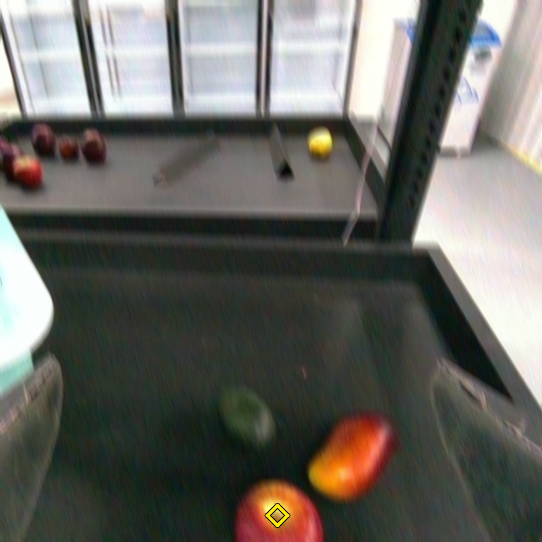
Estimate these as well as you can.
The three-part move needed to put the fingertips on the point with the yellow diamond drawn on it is 2.1 inches to the right, 12.8 inches down and 6.6 inches forward.
